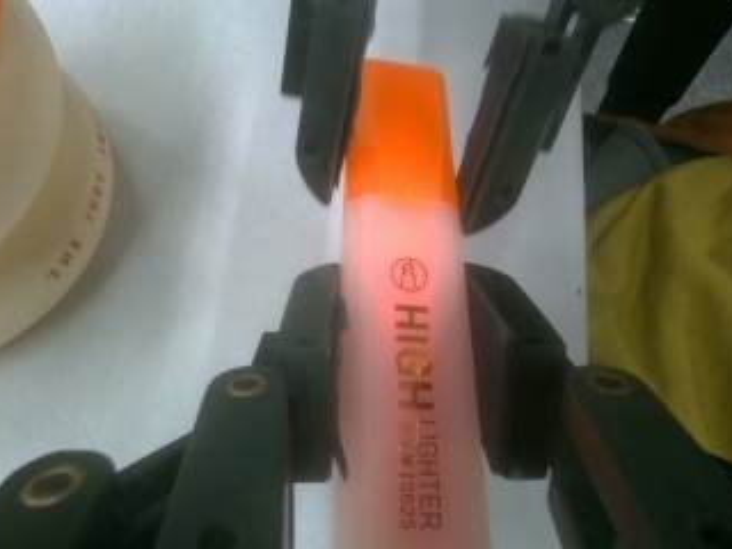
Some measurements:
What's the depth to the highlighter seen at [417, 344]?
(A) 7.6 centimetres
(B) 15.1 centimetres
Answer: A
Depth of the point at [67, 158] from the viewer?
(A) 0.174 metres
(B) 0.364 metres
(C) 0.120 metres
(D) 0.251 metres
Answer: C
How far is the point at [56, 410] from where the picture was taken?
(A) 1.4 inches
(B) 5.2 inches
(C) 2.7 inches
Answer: B
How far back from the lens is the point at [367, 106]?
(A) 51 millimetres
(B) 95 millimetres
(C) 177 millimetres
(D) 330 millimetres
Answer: B
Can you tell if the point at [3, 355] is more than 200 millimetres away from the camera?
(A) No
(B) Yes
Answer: A
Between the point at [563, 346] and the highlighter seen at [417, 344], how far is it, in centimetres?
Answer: 2.1 centimetres.
